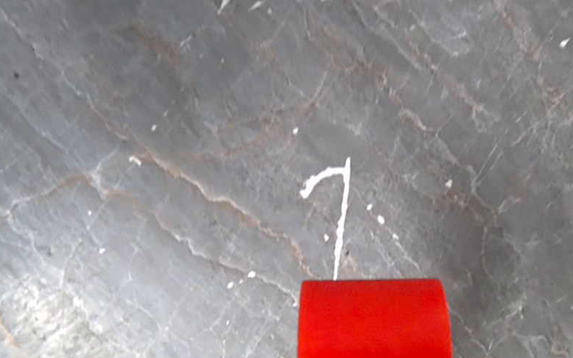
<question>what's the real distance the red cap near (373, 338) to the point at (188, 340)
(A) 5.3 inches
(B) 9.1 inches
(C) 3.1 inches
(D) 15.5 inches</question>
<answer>(A) 5.3 inches</answer>
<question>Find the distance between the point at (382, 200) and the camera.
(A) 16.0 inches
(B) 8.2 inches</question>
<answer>(B) 8.2 inches</answer>
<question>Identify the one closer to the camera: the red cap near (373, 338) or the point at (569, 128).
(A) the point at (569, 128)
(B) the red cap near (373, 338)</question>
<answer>(B) the red cap near (373, 338)</answer>
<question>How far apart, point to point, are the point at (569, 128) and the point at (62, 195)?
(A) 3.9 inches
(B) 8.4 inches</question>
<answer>(B) 8.4 inches</answer>
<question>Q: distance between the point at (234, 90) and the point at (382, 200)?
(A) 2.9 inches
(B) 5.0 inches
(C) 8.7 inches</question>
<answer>(A) 2.9 inches</answer>
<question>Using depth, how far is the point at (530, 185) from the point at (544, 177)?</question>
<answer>0.3 inches</answer>
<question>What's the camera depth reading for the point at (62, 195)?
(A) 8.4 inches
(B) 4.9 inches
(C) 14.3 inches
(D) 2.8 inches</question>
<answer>(A) 8.4 inches</answer>
